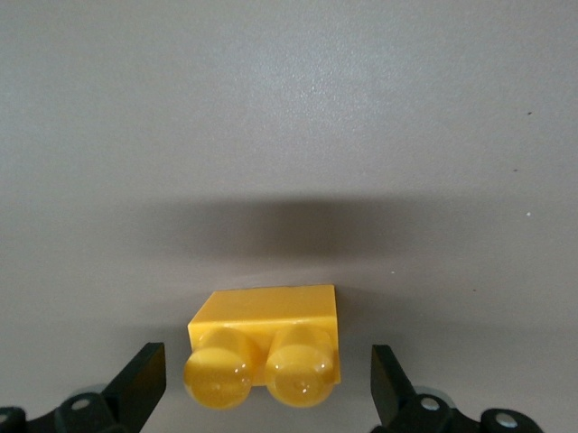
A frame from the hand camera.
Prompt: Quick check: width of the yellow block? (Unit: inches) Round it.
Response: To fit around the yellow block, the fingers should spread 2 inches.

